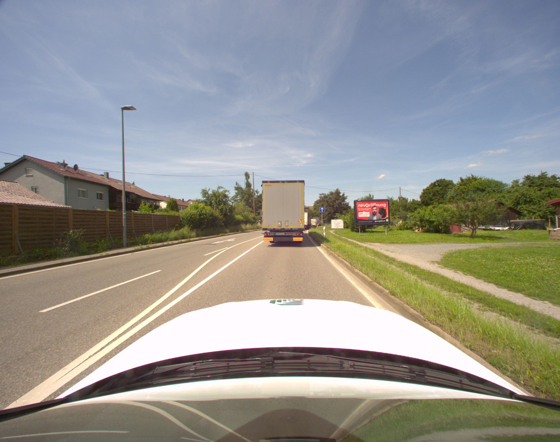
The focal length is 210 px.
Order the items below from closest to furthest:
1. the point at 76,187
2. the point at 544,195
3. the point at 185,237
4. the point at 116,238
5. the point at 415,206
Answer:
the point at 116,238
the point at 185,237
the point at 76,187
the point at 544,195
the point at 415,206

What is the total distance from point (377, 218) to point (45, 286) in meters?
24.5

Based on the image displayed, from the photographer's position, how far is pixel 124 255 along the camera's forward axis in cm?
962

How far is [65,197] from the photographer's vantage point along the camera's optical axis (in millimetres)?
26573

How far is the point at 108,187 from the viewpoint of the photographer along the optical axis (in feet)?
108

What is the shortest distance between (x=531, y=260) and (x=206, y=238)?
19.6m

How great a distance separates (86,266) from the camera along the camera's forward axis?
733 centimetres

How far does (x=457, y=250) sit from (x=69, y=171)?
4493cm

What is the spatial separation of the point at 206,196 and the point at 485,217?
1198 inches

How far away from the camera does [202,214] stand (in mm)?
21470

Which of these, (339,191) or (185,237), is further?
(339,191)

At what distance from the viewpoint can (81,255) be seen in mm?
9247

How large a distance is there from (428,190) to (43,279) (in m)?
72.9

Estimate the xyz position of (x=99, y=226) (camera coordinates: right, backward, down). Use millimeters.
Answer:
(-9597, -10904, 322)

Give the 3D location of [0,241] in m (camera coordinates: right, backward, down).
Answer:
(-9.68, -7.15, 0.74)

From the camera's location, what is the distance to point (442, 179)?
58.2 meters

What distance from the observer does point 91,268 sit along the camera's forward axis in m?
6.98

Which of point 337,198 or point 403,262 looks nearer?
point 403,262

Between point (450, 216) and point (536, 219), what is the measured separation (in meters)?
22.4

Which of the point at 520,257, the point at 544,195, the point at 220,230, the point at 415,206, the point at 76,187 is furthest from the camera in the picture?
the point at 415,206

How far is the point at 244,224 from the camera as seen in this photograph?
114 ft

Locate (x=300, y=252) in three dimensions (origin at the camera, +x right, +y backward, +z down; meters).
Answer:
(0.84, -10.54, 1.61)

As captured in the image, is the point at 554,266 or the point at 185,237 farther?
the point at 185,237
